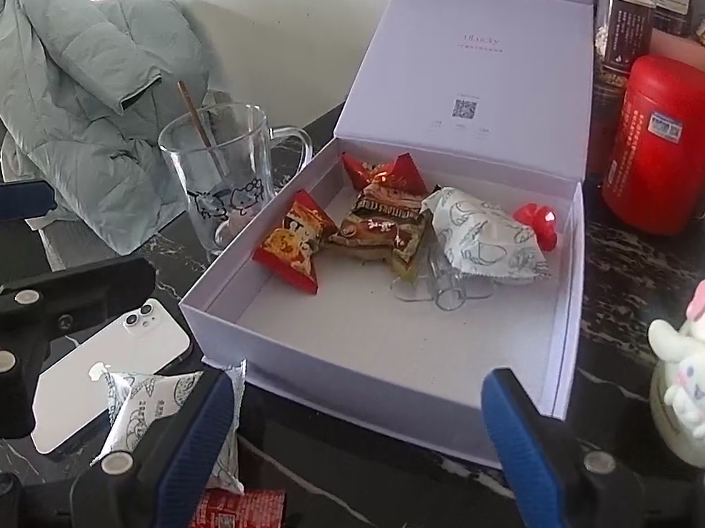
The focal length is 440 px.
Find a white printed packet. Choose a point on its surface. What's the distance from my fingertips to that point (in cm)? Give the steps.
Where the fingertips would meet: pixel (360, 379), depth ≈ 12.9 cm
White printed packet: pixel (481, 239), depth ≈ 27.7 cm
Forward = object depth - fingertip depth = 27.7 - 12.9 = 14.8 cm
Right of the fingertips ≈ 8.0 cm
Down from the fingertips ≈ -4.9 cm
Total distance = sqrt(forward^2 + right^2 + down^2) = sqrt(14.8^2 + 8.0^2 + (-4.9)^2) = 17.5 cm
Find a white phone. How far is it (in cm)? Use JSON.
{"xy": [144, 339], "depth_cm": 29.5}
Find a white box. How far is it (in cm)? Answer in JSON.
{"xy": [489, 26], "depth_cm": 38.5}
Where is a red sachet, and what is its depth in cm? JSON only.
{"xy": [291, 245], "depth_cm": 32.0}
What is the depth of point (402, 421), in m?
0.227
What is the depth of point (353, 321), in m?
0.305
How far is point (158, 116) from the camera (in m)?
0.819
